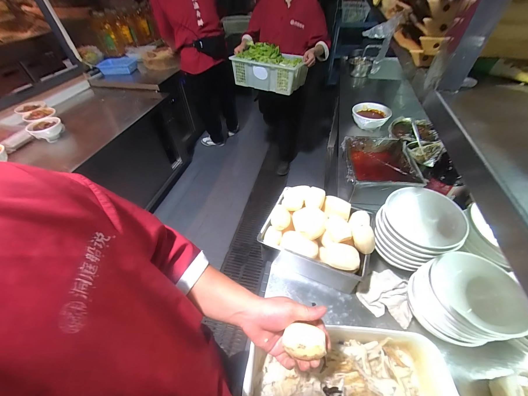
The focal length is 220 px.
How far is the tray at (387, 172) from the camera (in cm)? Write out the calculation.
Edges: (344, 180), (426, 180)
Actual span ≈ 33.7 cm
Span in pixels = 426 − 344 = 82 px
Depth = focal length × actual span / span in pixels = 220 × 33.7 / 82 = 90.4 cm
